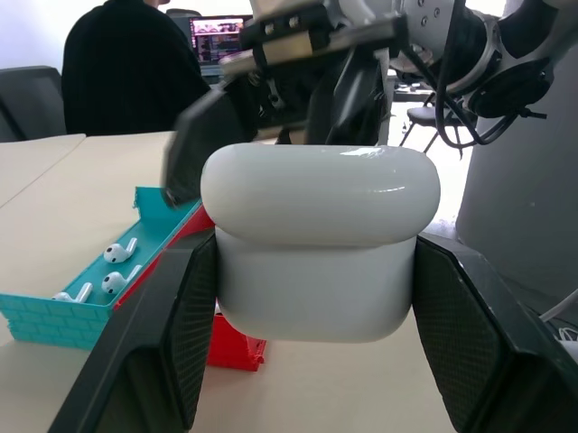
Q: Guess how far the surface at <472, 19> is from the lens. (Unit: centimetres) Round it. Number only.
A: 26
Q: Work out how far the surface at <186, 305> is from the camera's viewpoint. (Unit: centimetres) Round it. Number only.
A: 7
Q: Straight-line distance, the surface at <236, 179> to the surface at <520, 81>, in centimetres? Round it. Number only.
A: 30
